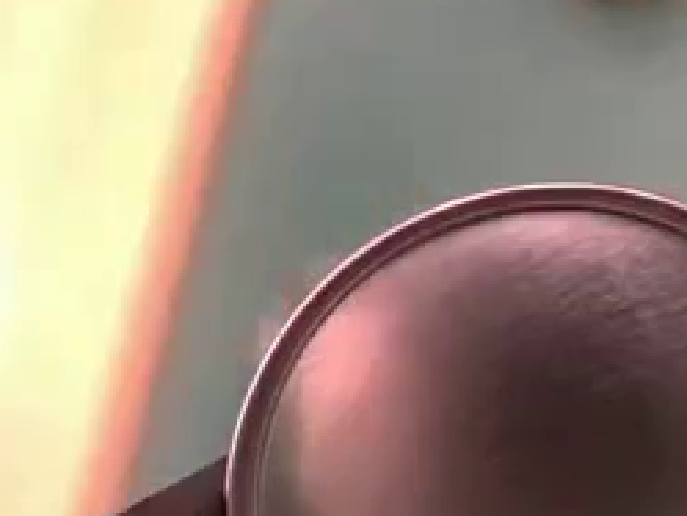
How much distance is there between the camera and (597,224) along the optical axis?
0.094m

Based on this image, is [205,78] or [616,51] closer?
[205,78]

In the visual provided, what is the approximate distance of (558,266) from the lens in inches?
3.67

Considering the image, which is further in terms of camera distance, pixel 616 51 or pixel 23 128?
pixel 616 51

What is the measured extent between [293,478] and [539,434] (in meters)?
0.026

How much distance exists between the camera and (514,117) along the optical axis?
1.334ft

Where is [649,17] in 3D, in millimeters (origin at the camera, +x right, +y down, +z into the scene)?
(138, -108, 396)

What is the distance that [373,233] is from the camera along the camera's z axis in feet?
1.368

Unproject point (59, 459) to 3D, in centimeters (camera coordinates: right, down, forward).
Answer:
(-8.2, 6.0, 27.1)

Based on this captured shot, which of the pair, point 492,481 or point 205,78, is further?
point 205,78

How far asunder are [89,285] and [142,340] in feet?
0.087

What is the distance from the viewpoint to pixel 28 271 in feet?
0.963

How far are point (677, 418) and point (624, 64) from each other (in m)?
0.339

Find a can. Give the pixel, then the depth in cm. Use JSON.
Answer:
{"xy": [564, 492], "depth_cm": 8.6}

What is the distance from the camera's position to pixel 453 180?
16.10 inches

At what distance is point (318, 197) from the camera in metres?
0.433

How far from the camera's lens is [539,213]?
0.314 feet

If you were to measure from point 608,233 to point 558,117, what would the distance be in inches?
12.58
